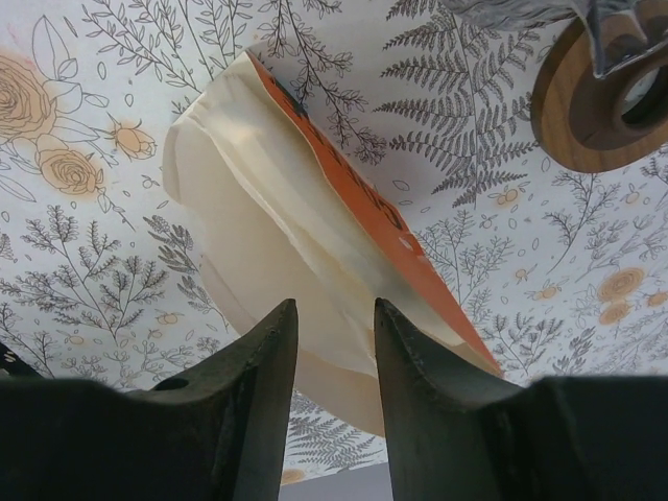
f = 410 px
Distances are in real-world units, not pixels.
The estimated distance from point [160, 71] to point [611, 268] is 35 cm.
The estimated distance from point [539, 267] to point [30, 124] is 33 cm.
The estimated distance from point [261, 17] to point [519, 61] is 13 cm.
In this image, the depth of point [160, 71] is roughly 19 cm.
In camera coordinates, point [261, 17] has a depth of 18 cm.
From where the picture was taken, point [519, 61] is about 21 cm away.
